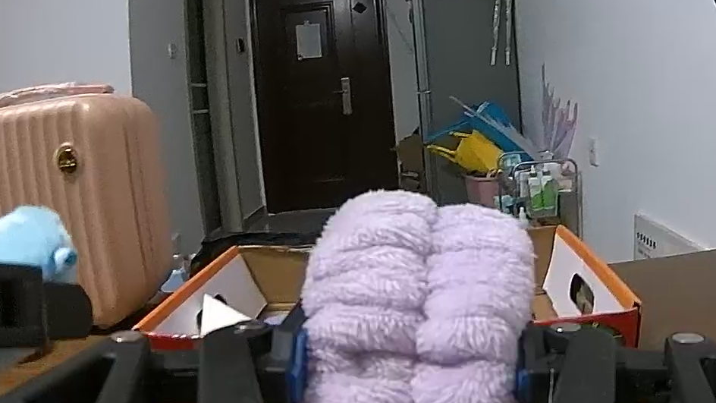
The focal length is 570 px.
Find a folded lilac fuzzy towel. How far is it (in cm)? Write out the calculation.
Position in the image: (419, 319)
Edges: (307, 318), (520, 334)
Span in pixels = √((520 − 307)² + (334 − 318)²) = 214 px
Actual span ≈ 4.3 cm
Distance = focal length × actual span ÷ span in pixels = 570 × 4.3 ÷ 214 = 11.5 cm
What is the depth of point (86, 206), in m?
0.477
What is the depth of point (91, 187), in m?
0.475
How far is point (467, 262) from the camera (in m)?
0.120
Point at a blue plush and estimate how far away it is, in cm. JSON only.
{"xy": [20, 240], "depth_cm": 15.5}
